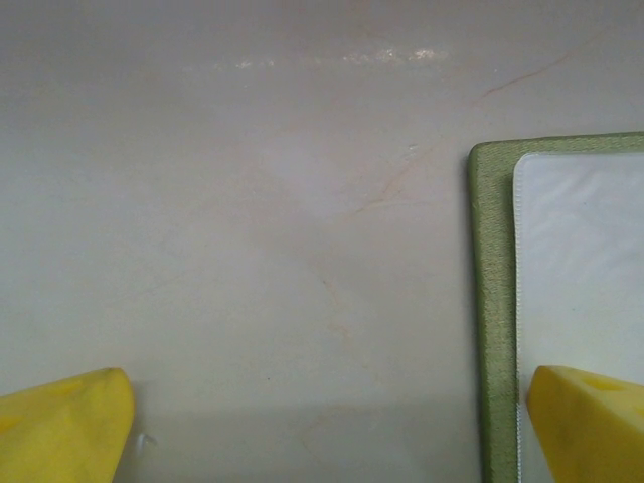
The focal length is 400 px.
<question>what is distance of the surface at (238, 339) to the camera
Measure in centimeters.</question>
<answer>10.1 centimetres.</answer>
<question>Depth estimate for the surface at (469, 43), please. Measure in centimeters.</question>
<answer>10.6 centimetres.</answer>
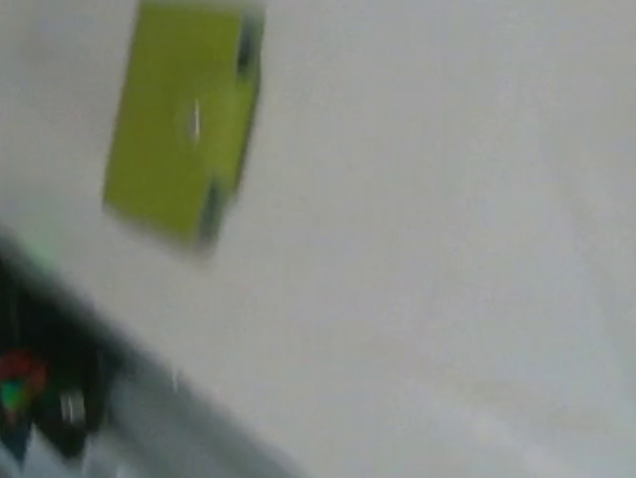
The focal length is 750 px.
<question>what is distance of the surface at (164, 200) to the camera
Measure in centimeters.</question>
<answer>35.0 centimetres.</answer>
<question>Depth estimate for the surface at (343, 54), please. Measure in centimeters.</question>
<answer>30.4 centimetres.</answer>
